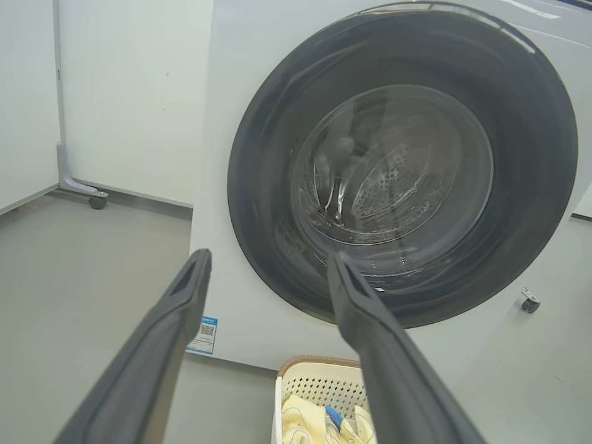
Question: Which sits in front relative to the camera, the surface at (273,404) or the surface at (193,109)? Use a full sentence.
Answer: Measured from the camera, the closer of the surface at (273,404) and the surface at (193,109) is the surface at (273,404).

Question: Which has the lower depth value, the surface at (143,115) or the surface at (568,68)? Use a full sentence.
Answer: Looking at the surface at (143,115) and the surface at (568,68), the camera sits closer to the surface at (568,68).

Question: how far apart the surface at (143,115) and the surface at (273,404)
A rough figure will do. Use a full sentence.
Answer: distance from the surface at (143,115) to the surface at (273,404) is roughly 975 millimeters

